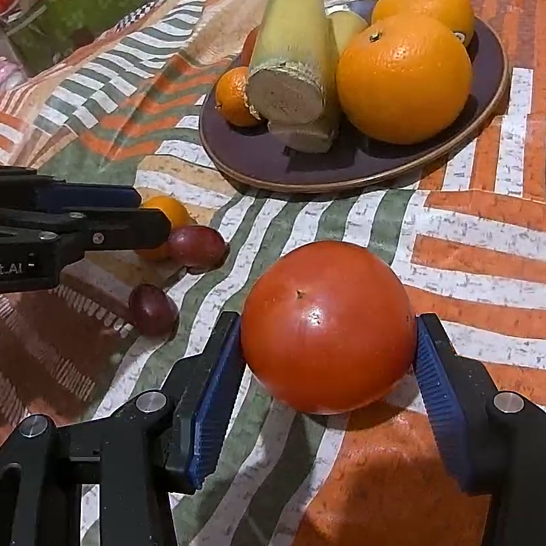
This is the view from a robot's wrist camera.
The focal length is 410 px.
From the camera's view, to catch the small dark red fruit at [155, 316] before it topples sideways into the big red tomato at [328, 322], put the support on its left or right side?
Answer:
right
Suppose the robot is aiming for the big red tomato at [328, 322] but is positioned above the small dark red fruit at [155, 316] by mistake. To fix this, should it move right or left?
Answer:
right
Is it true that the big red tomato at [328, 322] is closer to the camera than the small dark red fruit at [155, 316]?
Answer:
yes
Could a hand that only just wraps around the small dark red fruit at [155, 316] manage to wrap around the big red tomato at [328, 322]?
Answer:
no
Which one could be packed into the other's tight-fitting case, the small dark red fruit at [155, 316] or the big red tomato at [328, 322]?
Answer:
the small dark red fruit
